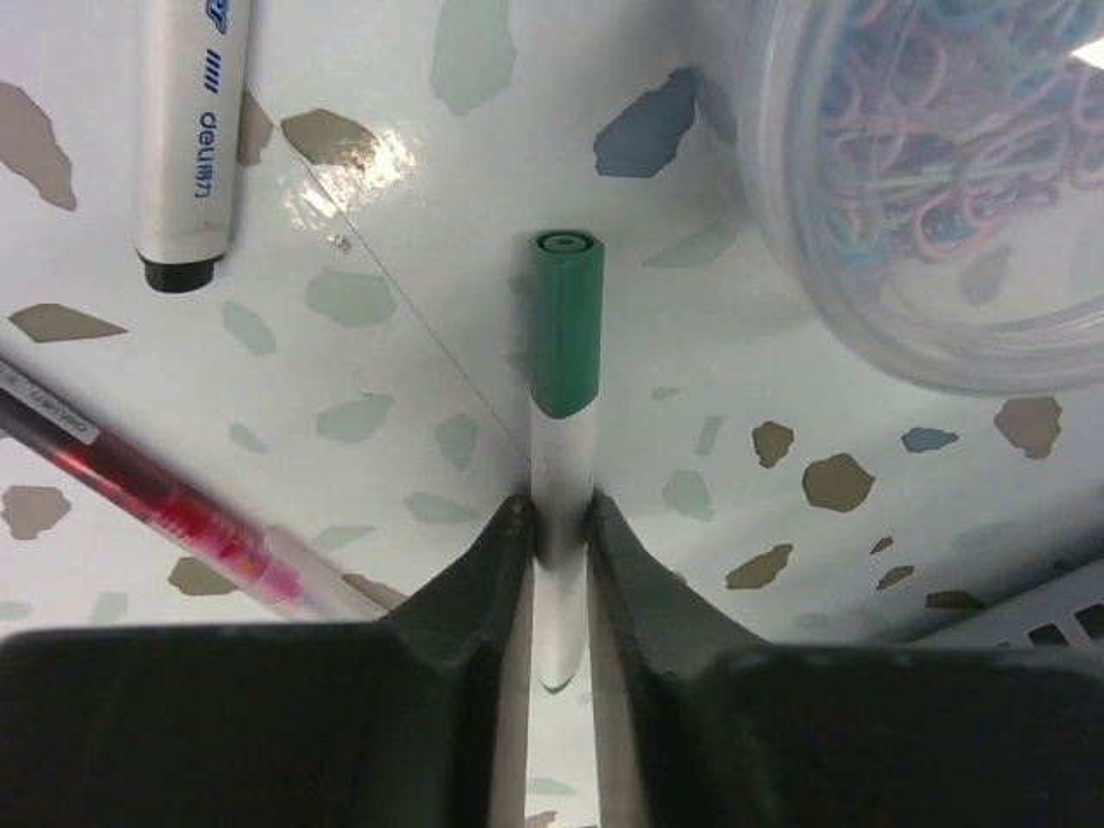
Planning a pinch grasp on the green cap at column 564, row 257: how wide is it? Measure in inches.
0.5 inches wide.
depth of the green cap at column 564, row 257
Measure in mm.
I'd estimate 105 millimeters.
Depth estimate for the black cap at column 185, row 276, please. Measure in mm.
Approximately 103 millimeters.
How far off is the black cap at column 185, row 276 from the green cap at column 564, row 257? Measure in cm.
They're about 5.8 centimeters apart.
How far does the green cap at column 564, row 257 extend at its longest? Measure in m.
close to 0.033 meters
